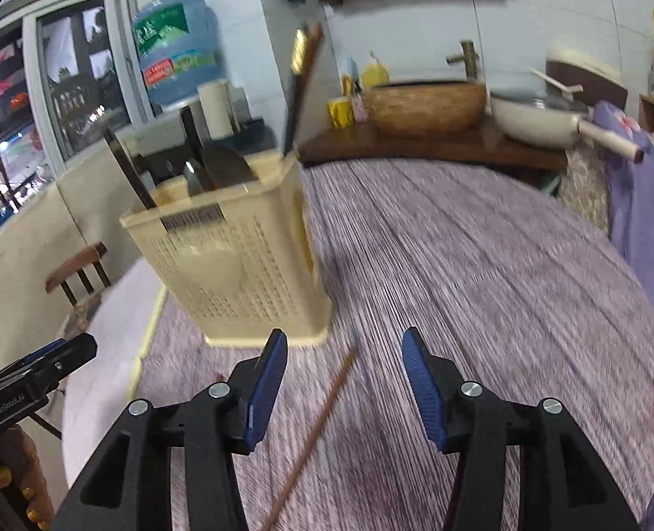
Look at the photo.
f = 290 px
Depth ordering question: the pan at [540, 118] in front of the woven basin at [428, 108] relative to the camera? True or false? True.
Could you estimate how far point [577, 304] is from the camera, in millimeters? 201
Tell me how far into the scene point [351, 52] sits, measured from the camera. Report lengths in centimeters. 92.4
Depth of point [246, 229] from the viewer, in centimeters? 17.7
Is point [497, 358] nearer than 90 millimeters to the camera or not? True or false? False.
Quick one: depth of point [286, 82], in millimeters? 773
